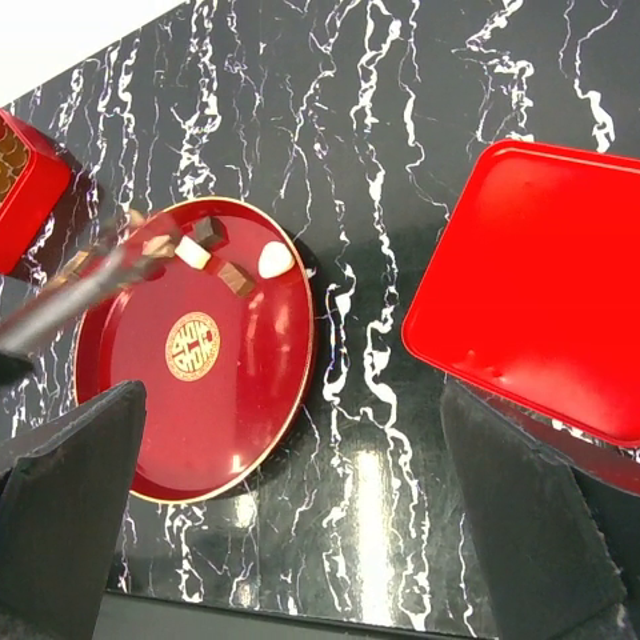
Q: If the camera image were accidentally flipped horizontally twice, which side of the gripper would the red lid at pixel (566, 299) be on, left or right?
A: Right
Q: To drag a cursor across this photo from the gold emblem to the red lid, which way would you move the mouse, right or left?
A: Right
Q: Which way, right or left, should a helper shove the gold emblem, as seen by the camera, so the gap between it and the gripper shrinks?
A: Right
